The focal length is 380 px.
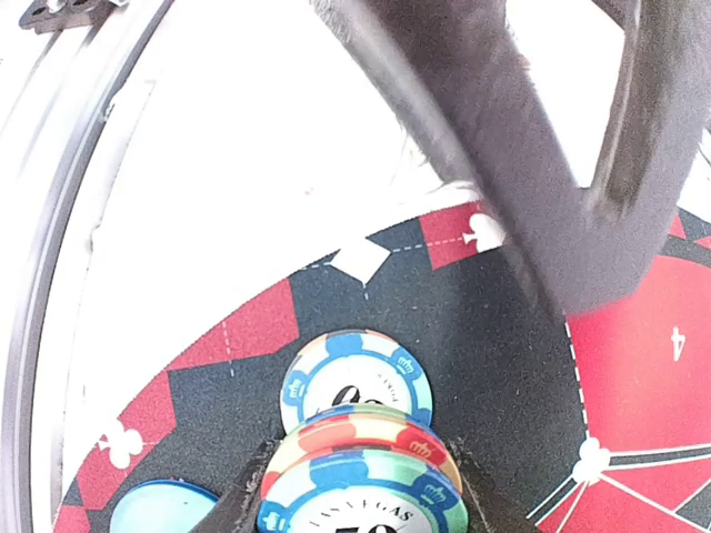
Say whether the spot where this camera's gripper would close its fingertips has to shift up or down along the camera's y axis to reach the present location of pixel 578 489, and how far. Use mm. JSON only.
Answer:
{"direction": "down", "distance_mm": 24}

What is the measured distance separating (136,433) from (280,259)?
70 millimetres

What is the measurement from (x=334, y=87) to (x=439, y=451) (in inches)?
4.76

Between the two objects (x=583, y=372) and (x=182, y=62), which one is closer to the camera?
(x=583, y=372)

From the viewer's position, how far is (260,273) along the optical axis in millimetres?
109

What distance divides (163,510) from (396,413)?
0.245 ft

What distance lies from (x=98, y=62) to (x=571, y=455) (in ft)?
0.809

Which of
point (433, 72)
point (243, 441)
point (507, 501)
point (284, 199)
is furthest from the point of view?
point (284, 199)

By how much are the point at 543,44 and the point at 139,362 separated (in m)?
0.212

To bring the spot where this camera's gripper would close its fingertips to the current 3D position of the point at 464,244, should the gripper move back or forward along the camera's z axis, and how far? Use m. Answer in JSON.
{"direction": "forward", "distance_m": 0.021}

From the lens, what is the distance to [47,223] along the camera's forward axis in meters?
0.118

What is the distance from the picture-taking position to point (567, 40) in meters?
0.150

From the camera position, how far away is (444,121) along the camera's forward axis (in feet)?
0.103

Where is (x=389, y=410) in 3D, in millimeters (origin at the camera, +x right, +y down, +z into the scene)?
(7, 32, 78)

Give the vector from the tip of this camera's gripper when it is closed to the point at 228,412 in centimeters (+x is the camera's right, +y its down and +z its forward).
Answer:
(-3.8, -1.1, 0.3)

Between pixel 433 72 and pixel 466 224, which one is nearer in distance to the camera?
pixel 433 72

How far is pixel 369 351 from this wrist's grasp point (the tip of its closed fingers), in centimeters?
3.0

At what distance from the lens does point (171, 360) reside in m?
0.100

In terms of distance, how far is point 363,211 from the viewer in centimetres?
11.7

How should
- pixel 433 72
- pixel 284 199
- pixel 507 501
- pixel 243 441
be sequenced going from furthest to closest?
pixel 284 199
pixel 243 441
pixel 507 501
pixel 433 72

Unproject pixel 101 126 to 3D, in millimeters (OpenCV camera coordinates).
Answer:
(-117, -63, 138)

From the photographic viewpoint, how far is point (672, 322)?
0.114 m

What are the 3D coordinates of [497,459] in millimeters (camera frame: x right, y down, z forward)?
(42, 59, 99)

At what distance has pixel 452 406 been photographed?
102mm

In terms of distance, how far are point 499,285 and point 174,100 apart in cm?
13.3

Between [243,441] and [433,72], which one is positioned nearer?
[433,72]

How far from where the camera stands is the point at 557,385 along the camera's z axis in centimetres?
10.5
